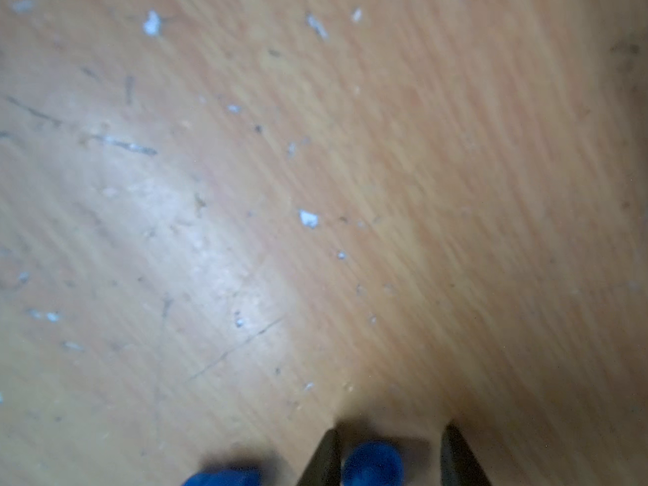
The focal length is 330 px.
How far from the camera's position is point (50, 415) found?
0.111 meters

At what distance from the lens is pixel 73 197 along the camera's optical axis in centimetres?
9.1

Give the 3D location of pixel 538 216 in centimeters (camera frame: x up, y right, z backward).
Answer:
(0.6, 4.9, -6.8)

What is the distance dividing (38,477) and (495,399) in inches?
5.60

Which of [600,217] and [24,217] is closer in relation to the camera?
[600,217]

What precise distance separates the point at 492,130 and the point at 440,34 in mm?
21

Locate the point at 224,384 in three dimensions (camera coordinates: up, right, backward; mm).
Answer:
(-37, -26, -96)

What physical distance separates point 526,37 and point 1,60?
10.9 cm

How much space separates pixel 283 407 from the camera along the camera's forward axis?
3.70 inches

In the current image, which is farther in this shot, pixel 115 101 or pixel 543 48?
pixel 115 101

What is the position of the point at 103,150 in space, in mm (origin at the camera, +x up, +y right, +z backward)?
(19, -48, -86)

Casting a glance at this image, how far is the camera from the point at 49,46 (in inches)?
3.25

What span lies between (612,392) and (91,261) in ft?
0.450

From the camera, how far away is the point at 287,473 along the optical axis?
100 millimetres

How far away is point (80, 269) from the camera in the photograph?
0.096 metres

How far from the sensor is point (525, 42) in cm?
6.1

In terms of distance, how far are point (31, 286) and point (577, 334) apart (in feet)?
0.457

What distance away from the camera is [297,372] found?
9.0 cm

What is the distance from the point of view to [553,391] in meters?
0.077

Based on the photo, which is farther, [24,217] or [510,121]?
[24,217]

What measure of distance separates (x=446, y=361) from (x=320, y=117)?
2.47 inches
